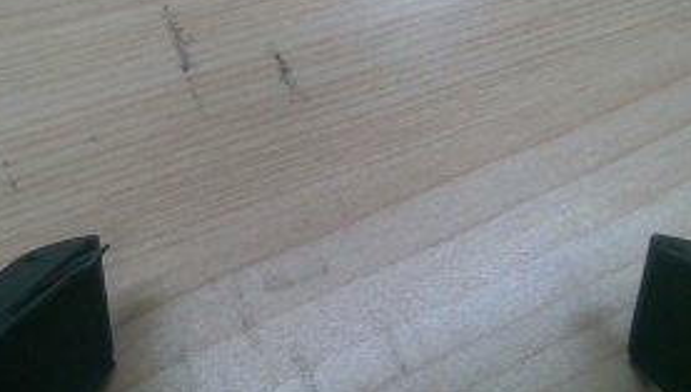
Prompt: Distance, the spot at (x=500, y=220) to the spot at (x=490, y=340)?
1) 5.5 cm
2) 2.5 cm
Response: 2

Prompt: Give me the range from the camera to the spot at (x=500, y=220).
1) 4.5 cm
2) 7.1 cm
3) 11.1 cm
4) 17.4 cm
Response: 3

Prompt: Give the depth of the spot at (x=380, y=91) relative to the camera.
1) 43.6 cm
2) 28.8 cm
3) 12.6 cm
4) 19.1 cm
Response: 3

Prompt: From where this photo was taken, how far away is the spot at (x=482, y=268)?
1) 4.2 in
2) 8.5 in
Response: 1

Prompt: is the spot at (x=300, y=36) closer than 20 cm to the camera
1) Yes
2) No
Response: 1

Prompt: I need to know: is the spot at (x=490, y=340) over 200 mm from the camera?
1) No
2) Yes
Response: 1

